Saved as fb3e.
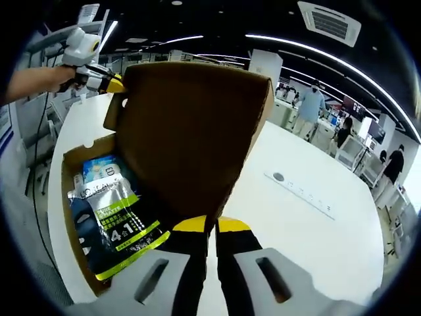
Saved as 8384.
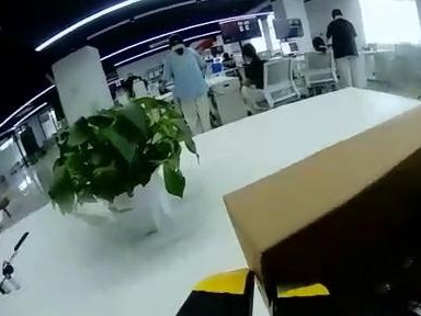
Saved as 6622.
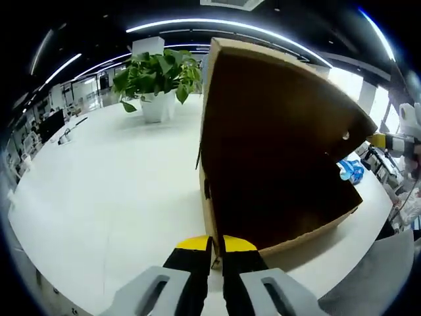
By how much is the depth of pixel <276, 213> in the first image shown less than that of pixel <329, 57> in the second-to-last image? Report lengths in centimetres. 248.8 centimetres
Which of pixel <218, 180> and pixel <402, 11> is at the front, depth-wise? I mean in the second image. pixel <218, 180>
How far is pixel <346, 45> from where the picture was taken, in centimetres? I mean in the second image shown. approximately 268.6 centimetres
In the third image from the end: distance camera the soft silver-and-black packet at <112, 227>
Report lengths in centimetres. approximately 13.0 centimetres
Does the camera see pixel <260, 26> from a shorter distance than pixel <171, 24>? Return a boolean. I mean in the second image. true
